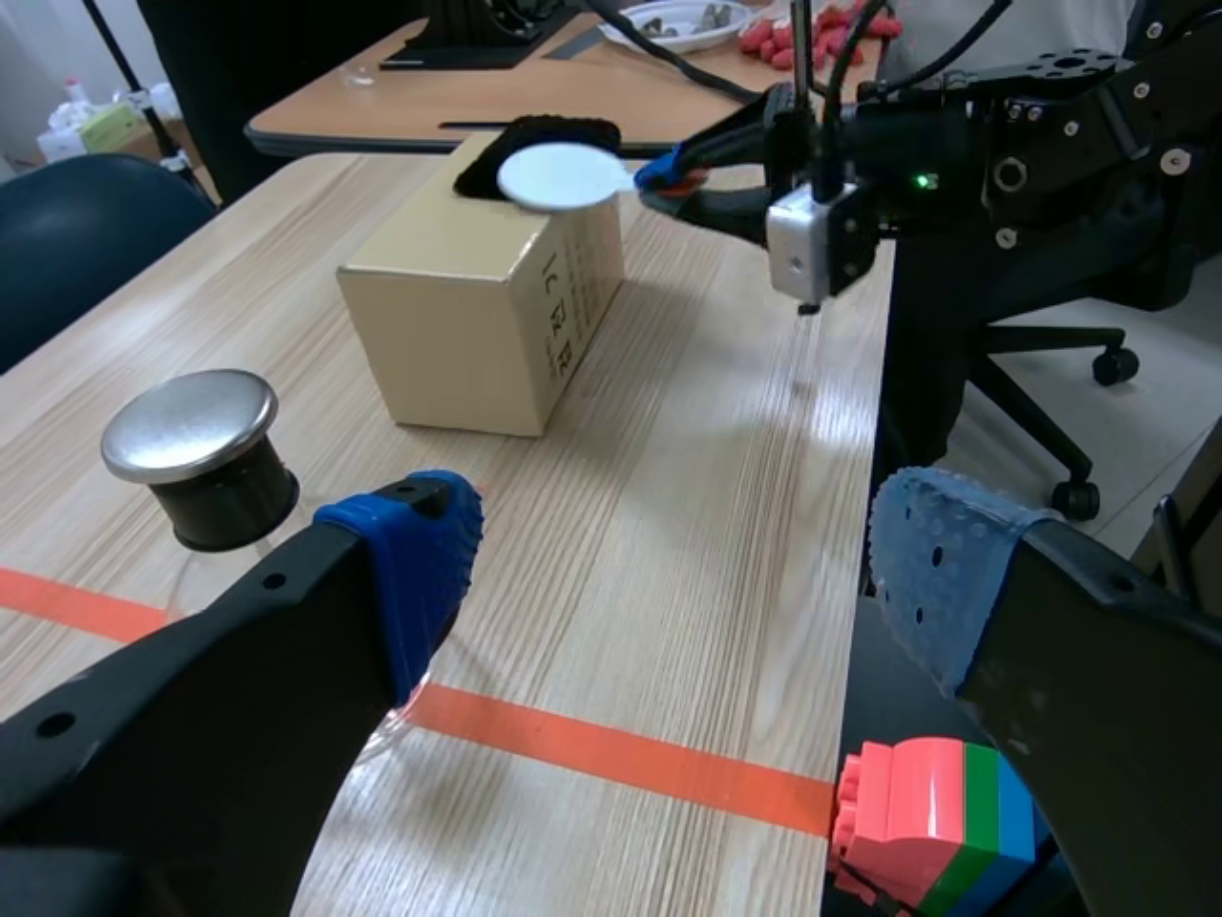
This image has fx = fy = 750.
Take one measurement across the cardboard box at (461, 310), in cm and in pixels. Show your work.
Actual span: about 14.0 cm
Opposite edges: (405, 423), (514, 207)
Span in pixels = sqrt((514 - 405)^2 + (423 - 207)^2) = 242 px
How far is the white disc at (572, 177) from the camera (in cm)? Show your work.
Actual span: about 7.2 cm
Opposite edges: (499, 177), (631, 177)
Span in pixels = 631 - 499 = 132 px
Depth = focal length * actual span / span in pixels = 750 * 7.2 / 132 = 40.9 cm
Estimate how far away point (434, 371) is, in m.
0.413
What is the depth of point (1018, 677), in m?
0.095
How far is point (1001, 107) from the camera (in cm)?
32.8
